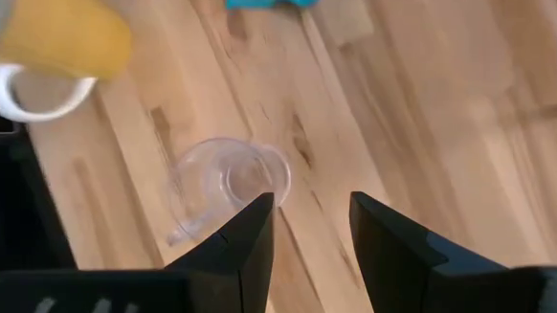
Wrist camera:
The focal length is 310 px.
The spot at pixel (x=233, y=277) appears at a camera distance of 5.6 cm.
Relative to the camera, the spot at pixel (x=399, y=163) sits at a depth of 26.1 cm.
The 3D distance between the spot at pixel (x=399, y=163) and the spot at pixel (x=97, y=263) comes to 31.4 cm.
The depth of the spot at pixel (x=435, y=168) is 25.5 cm.
